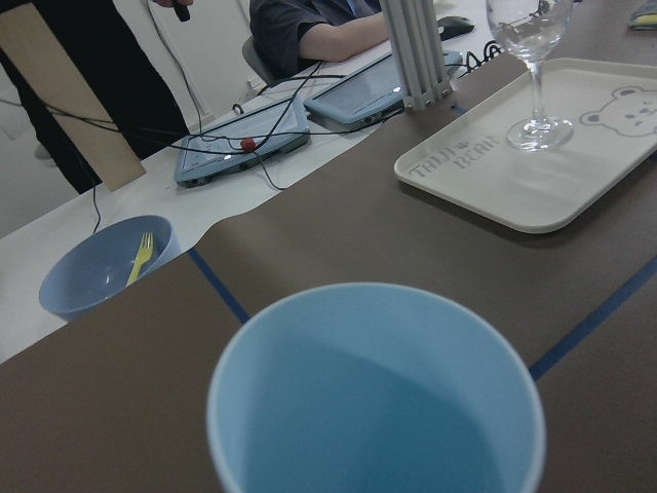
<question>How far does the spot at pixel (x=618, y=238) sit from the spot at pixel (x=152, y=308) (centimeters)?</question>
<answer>I'd say 45.7 cm.</answer>
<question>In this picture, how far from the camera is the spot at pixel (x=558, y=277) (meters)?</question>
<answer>Around 0.383 m.</answer>
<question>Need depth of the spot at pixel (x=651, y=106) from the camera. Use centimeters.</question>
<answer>That's 51.2 cm.</answer>
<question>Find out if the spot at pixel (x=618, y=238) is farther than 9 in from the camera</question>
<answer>Yes.</answer>
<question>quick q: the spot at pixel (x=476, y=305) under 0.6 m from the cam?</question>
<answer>Yes.</answer>
